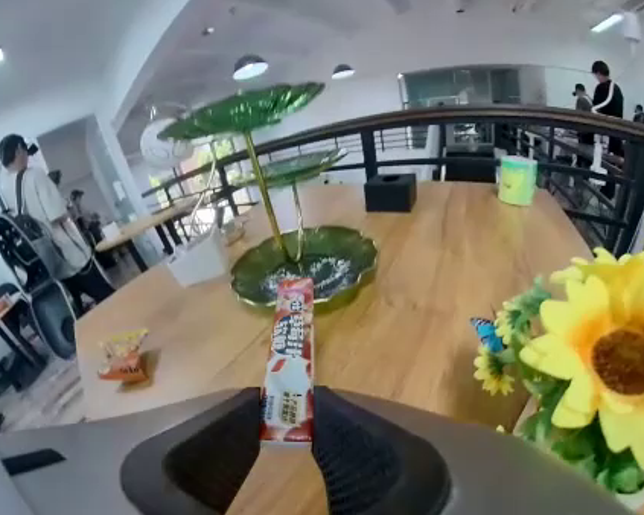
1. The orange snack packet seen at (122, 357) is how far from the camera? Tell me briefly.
Depth: 23.4 centimeters.
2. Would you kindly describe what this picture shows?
A gripper holds a red and white packet over a wooden table with a green leaf-shaped tiered stand, a small snack packet, a black box and yellow flowers, while people stand in the background of a bright indoor space.
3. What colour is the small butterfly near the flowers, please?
Blue, with dark markings.
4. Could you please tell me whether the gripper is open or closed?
The gripper is mostly closed, with its jaws pinched around an item.
